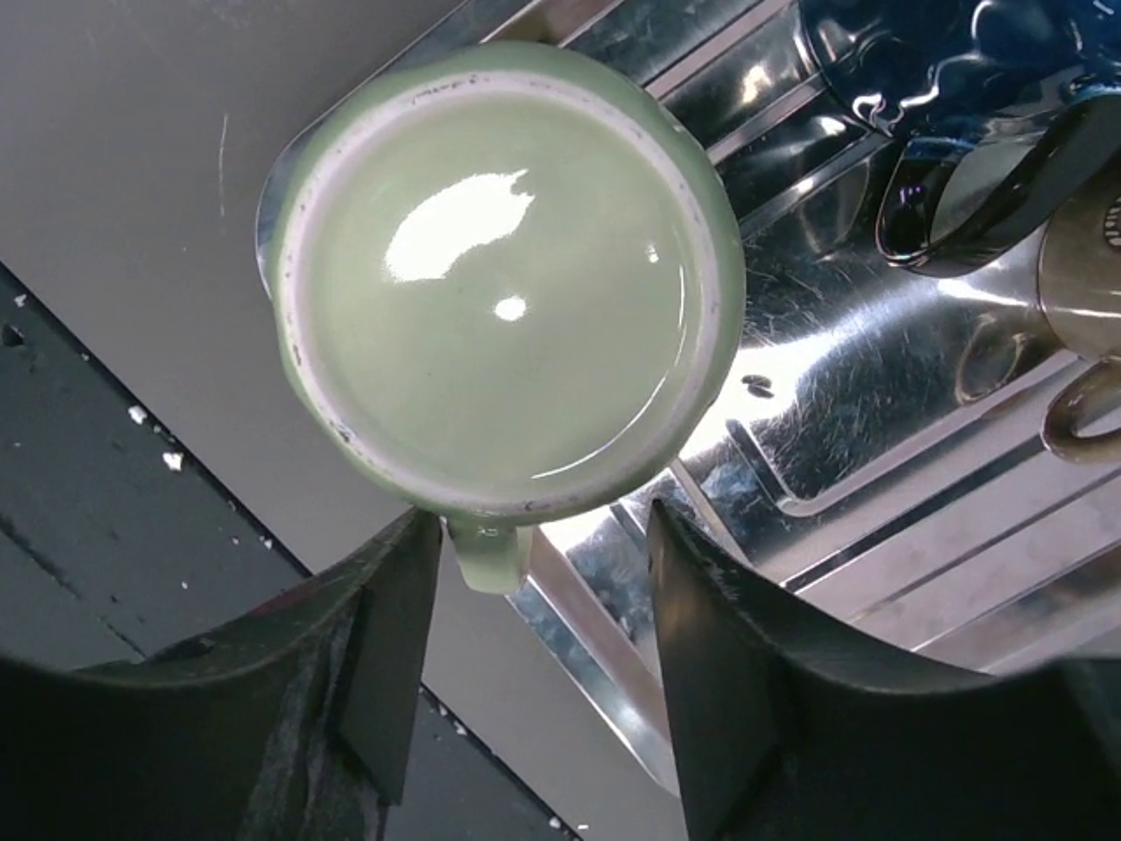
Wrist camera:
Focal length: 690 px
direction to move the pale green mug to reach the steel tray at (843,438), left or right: right
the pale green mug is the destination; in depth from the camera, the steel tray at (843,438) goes closer
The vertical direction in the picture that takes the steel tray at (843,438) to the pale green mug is up.
